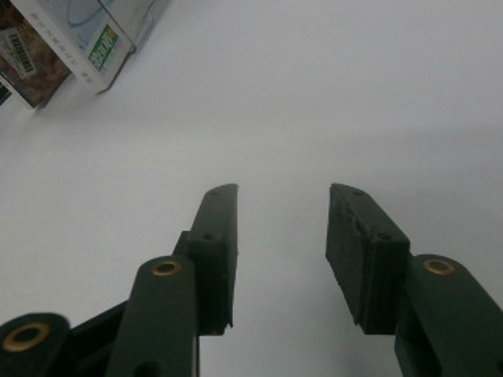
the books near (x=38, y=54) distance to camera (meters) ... 0.318
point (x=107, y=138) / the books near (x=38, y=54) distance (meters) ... 0.149
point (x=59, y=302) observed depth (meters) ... 0.178
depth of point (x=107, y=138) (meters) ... 0.247
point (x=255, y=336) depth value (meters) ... 0.125
